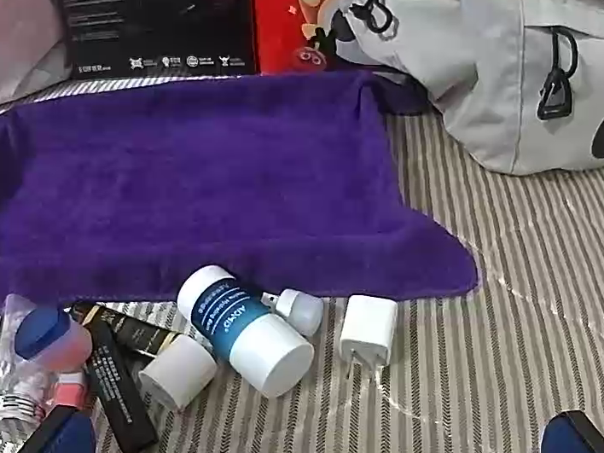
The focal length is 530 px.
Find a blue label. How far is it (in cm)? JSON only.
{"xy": [235, 322], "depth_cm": 26.3}
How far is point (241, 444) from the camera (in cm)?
25.0
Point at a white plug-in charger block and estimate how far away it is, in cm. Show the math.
Position in the image: (367, 333)
Edges: (361, 364), (375, 298)
Span in pixels = sqrt((375 - 361)**2 + (364 - 298)**2) = 67 px
Actual span ~ 3.6 cm
Depth = focal length * actual span / span in pixels = 530 * 3.6 / 67 = 28.5 cm
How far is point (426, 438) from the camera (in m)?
0.251
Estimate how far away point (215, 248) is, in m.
0.293
